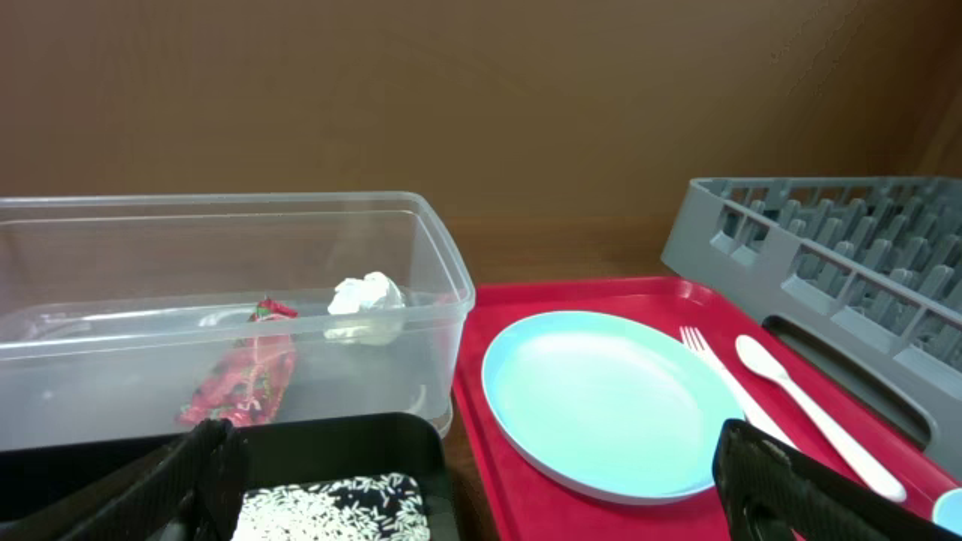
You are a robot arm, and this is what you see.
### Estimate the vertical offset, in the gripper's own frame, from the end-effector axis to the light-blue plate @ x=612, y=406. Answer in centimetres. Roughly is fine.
Down 17 centimetres

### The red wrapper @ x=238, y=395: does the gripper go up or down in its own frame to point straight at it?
Down

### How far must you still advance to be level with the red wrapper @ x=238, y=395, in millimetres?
Roughly 129 millimetres

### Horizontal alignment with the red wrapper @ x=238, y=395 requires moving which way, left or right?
Left

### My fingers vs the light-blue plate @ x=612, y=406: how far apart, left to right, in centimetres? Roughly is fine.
Right 9 centimetres

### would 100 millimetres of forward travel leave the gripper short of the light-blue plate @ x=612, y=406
Yes

